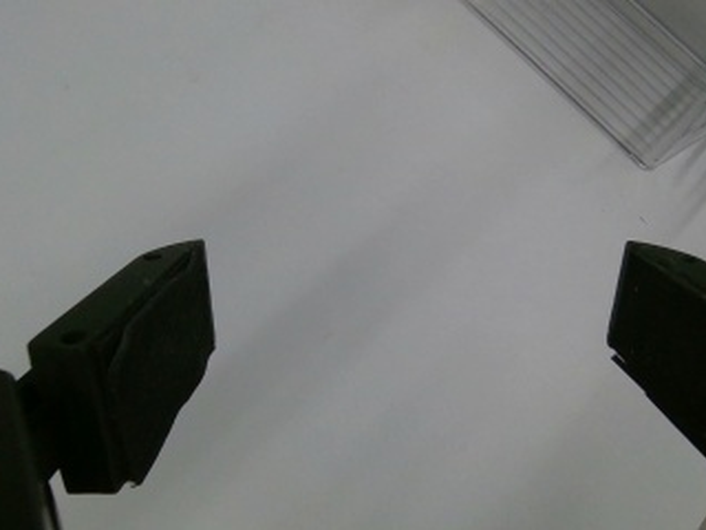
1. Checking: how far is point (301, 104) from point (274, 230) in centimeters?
Somewhere around 7.8 centimetres.
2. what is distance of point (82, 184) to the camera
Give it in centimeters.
I'd say 24.5 centimetres.
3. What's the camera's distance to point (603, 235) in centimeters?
The camera is 27.4 centimetres from point (603, 235).
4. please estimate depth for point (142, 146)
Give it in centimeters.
Looks like 25.5 centimetres.
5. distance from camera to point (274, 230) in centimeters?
About 25.0 centimetres.
